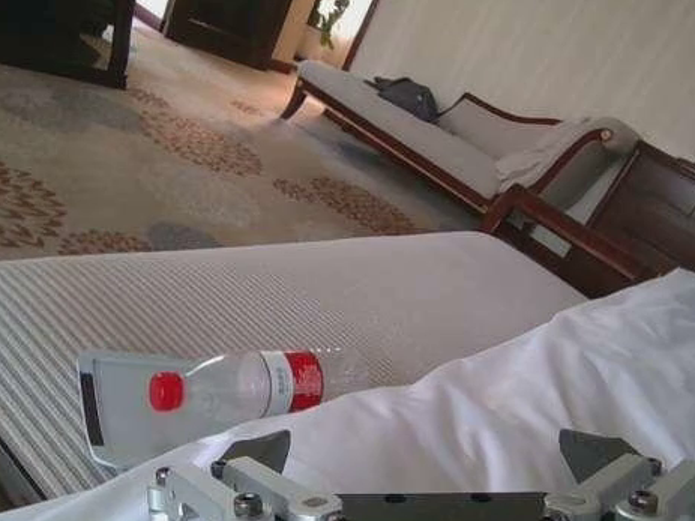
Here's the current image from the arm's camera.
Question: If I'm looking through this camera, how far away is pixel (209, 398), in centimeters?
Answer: I'd say 49.7 cm.

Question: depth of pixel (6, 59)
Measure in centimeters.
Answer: The camera is 242.1 cm from pixel (6, 59).

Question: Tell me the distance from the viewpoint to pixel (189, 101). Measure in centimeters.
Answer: That's 312.4 cm.

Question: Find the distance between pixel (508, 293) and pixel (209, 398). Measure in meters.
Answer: I get 0.865 m.

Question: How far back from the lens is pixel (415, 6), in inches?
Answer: I'd estimate 156.8 in.

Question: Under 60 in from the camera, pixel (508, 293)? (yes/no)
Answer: yes

